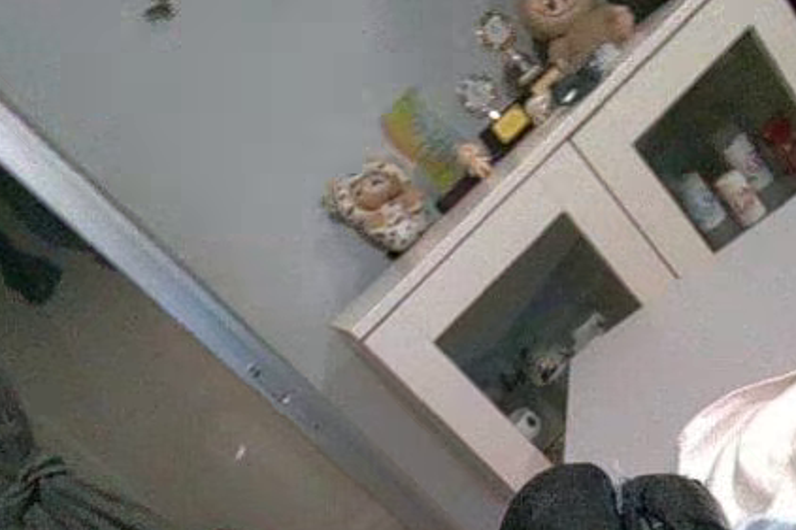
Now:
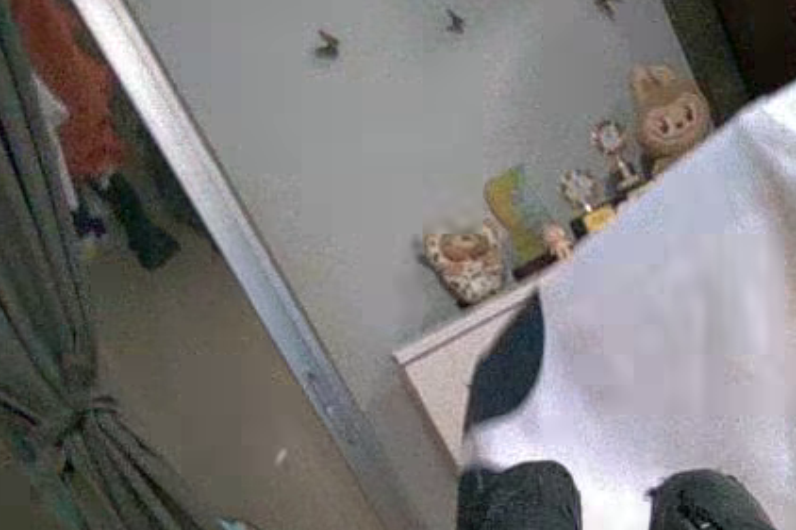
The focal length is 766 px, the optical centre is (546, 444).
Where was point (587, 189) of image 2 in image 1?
[488, 94]
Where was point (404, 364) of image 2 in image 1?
[362, 339]
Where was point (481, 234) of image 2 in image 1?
[390, 173]
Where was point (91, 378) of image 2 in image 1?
[27, 442]
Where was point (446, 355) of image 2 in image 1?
[401, 319]
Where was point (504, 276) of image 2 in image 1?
[428, 212]
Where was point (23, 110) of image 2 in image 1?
out of view
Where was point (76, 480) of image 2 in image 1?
out of view
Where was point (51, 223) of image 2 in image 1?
out of view
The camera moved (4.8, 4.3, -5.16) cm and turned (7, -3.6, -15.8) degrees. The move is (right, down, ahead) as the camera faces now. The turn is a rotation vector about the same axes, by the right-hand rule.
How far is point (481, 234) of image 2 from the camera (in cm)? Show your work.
Same point in image 1: (390, 173)
Lens distortion: small
Corrected for the turn = (390, 173) rotated by (-7, 3.6, 15.8) degrees = (507, 251)
Disparity in x = 507 − 481 = 26 px
Pixels from centre = 507 − 546 = -39 px
Depth = (focal length × move right − pixels from centre × move ahead) ÷ disparity = (766 × 4.8 − (-39) × (-5.16)) ÷ 26 = (3676.8 − 201.24) ÷ 26 = 3475.56 ÷ 26 = 133.7 cm
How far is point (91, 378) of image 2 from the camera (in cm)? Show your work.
Same point in image 1: (27, 442)
Lens distortion: small
Corrected for the turn = (27, 442) rotated by (-7, 3.6, 15.8) degrees = (102, 404)
Disparity in y = 404 − 378 = 26 px
Pixels from centre = 404 − 444 = -40 px
Depth = (focal length × move down − pixels from centre × move ahead) ÷ disparity = (766 × 4.3 − (-40) × (-5.16)) ÷ 26 = (3293.8 − 206.4) ÷ 26 = 3087.4 ÷ 26 = 118.7 cm
